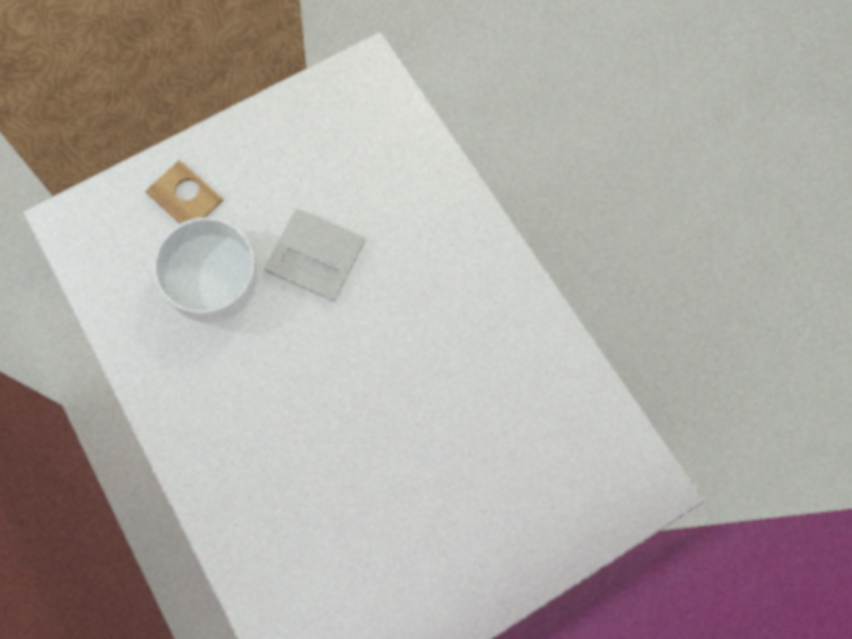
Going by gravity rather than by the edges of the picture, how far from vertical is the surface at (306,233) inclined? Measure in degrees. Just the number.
90
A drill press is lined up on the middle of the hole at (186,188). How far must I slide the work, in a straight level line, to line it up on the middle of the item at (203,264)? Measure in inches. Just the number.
5
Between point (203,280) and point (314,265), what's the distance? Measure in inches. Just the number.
5
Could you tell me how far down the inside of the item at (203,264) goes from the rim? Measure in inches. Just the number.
2
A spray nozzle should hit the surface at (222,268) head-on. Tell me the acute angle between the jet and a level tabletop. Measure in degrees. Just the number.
90
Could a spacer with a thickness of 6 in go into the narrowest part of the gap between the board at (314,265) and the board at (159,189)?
no
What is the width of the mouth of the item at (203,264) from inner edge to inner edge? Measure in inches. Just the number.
4
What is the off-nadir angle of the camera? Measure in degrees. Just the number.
16
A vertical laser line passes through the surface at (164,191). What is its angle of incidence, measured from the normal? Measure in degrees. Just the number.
0
